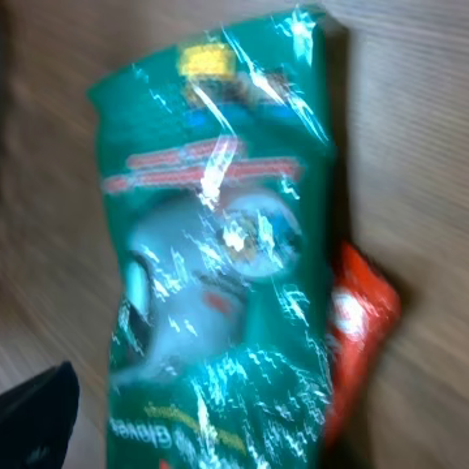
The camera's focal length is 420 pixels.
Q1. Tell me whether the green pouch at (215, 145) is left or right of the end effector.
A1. That's left.

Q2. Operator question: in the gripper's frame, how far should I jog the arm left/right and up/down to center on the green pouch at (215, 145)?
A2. It's 2.7 cm to the left and 3.2 cm up.

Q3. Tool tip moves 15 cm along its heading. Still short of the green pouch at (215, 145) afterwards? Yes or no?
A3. No.

